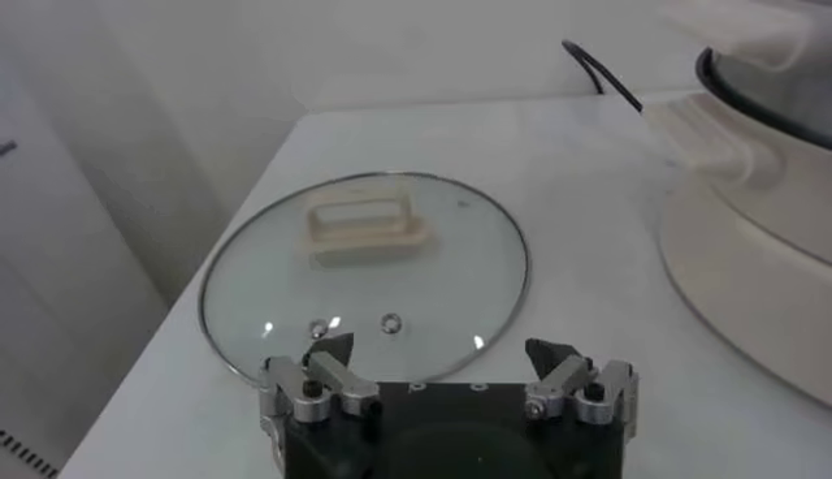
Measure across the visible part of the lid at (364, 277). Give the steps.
True size ≈ 27.3 cm
Endpoints: (205, 280), (529, 275)
Size in the image = √((529 − 205)² + (280 − 275)²) = 324 px
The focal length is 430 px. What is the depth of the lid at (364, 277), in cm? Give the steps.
Distance = focal length × true size ÷ size in the image = 430 × 27.3 ÷ 324 = 36.2 cm
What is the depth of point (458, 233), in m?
0.388
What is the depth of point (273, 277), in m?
0.360
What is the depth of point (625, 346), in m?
0.291
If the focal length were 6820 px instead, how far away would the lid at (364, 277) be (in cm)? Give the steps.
Distance = focal length × true size ÷ size in the image = 6820 × 27.3 ÷ 324 = 574.6 cm
